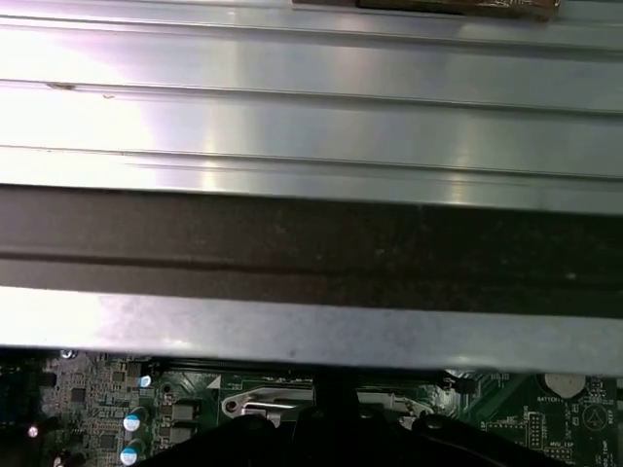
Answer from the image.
I need to know which of the spot at (171, 369) and the spot at (460, 112) is farther from the camera.
The spot at (460, 112).

How far from the spot at (460, 112) is the spot at (238, 96)?
Roughly 13.3 cm.

Is the spot at (127, 63) less than 14 cm away from where the picture was taken?
No.

Does the spot at (206, 394) or the spot at (83, 157) sit farther from the camera?
The spot at (83, 157).

